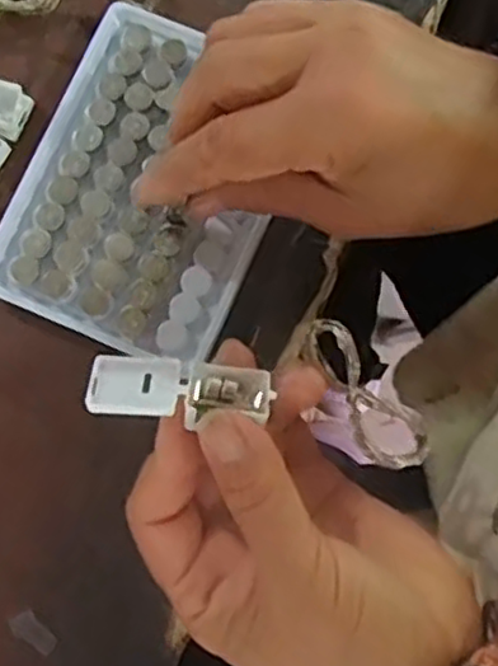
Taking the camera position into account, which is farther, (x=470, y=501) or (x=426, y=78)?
(x=470, y=501)

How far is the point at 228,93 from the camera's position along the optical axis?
25.8 centimetres

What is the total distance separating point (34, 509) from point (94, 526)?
0.078 feet

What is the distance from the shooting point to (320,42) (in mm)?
244

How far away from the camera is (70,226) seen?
0.31 m

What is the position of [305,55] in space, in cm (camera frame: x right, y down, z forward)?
(1.7, -8.5, 24.5)

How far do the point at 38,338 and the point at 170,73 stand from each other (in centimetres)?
11.9

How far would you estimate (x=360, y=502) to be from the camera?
285 millimetres

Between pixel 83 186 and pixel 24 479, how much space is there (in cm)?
11.6

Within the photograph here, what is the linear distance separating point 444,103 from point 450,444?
0.26 meters

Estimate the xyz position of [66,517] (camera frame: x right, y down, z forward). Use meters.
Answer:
(-0.070, 0.071, 0.313)

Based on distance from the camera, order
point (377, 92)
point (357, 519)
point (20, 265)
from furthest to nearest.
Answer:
point (20, 265)
point (357, 519)
point (377, 92)

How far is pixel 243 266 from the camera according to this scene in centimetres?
31.4

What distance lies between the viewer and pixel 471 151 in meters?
0.25

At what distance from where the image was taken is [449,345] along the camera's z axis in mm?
480

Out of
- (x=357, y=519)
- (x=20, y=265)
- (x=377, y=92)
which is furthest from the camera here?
(x=20, y=265)

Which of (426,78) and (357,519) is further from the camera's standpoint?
(357,519)

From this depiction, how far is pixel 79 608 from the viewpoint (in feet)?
1.01

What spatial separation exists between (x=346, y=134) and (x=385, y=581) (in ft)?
0.44

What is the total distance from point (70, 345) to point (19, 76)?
0.380 ft

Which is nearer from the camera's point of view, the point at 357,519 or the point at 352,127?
the point at 352,127

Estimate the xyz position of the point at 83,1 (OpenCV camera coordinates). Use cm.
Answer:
(-7.1, -14.2, 33.8)

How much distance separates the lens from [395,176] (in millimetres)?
251
